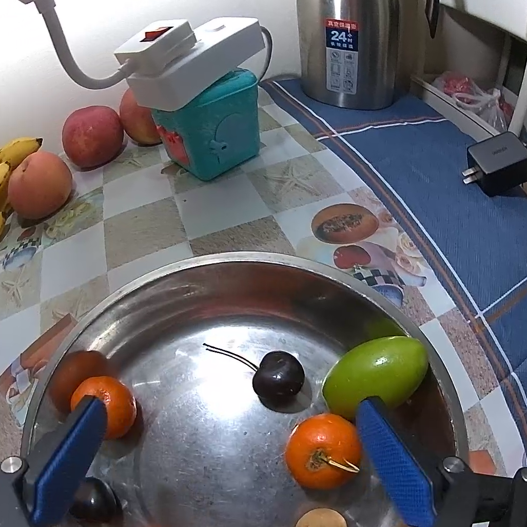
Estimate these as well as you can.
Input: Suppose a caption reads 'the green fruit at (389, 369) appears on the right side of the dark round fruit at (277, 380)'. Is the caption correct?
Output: yes
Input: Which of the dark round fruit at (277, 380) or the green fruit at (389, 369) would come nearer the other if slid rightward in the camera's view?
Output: the dark round fruit
